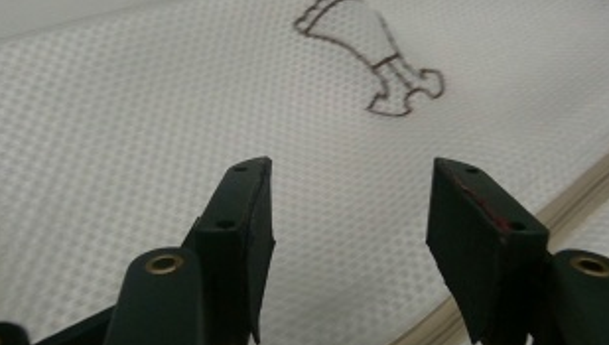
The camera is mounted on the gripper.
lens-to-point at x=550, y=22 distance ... 24.4 centimetres
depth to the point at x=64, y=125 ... 17.6 centimetres
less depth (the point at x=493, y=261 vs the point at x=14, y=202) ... the point at x=493, y=261
